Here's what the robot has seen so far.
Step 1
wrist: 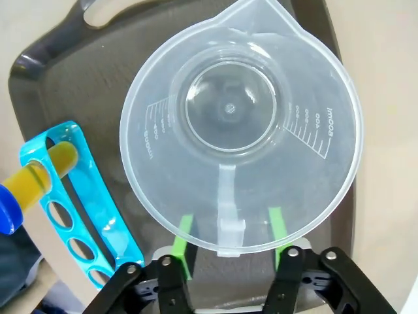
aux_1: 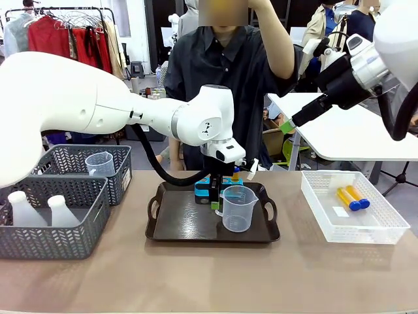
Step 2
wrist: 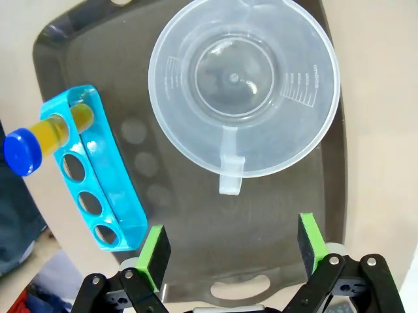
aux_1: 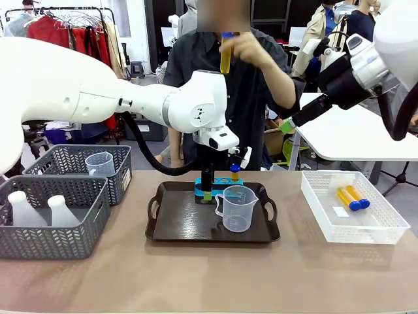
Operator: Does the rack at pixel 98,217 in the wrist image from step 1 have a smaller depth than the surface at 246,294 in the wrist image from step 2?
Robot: yep
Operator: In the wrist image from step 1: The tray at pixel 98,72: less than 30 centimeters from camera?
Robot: yep
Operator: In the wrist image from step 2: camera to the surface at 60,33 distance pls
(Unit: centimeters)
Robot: ~19.1 centimeters
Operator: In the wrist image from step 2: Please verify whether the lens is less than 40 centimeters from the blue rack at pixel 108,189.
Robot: yep
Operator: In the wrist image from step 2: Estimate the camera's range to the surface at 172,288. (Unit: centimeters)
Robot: ~31.7 centimeters
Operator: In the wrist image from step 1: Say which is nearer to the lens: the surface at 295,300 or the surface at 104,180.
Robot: the surface at 295,300
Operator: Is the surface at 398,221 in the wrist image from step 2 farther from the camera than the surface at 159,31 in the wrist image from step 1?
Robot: yep
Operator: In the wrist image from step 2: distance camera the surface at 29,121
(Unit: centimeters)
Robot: ~24.2 centimeters
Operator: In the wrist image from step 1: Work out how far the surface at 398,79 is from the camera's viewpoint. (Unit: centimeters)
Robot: ~17.7 centimeters
